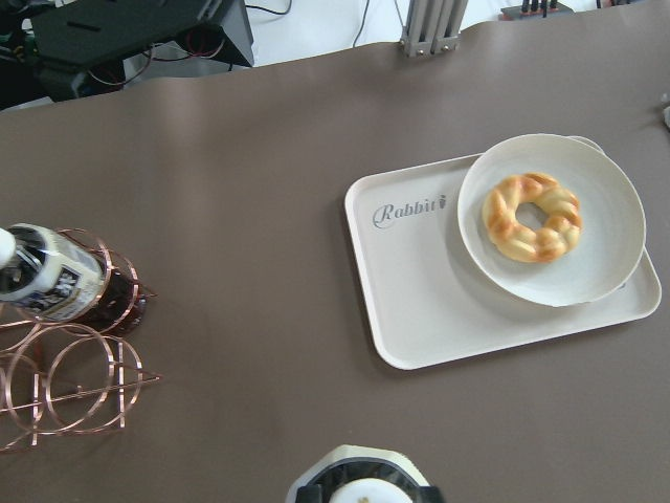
Q1. What's the distance from my viewpoint to the spot at (231, 190)?
A1. The estimated depth of the spot at (231, 190) from the camera is 571 mm.

Q2. Report the depth value at the spot at (448, 221).
A2. In this image, the depth of the spot at (448, 221) is roughly 550 mm.

Q3. Tell me the distance between the camera and the spot at (543, 183).
A3. From where the picture was taken, the spot at (543, 183) is about 532 mm away.

Q4. Let me check the distance from the spot at (543, 183) to the spot at (448, 221).
A4. A string stretched from the spot at (543, 183) to the spot at (448, 221) would measure 109 mm.

Q5. Between the spot at (231, 190) and the spot at (286, 145), what's the distance?
A5. The actual distance between the spot at (231, 190) and the spot at (286, 145) is close to 86 mm.

Q6. How far away from the viewer does the spot at (582, 234) sit?
A6. The spot at (582, 234) is at a depth of 537 mm.

Q7. Please estimate how far the spot at (582, 234) lies from the spot at (431, 175).
A7. From the spot at (582, 234) to the spot at (431, 175) it is 177 mm.

